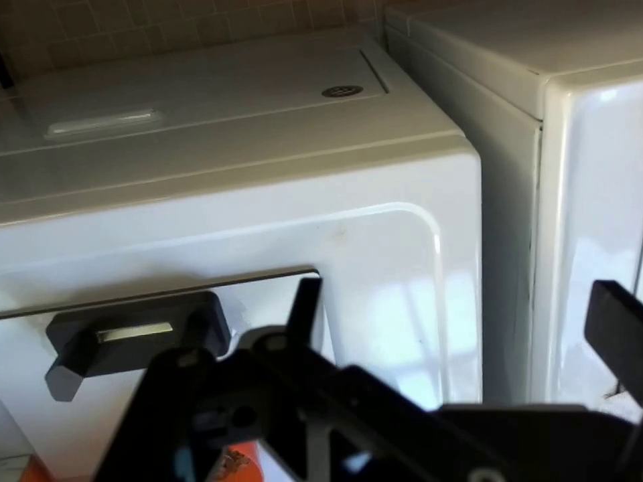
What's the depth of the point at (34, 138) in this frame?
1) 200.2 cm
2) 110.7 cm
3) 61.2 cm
3) 61.2 cm
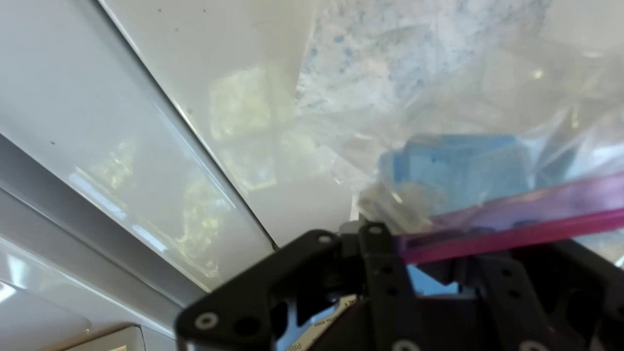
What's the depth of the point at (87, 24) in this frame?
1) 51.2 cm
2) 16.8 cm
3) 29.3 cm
2) 16.8 cm
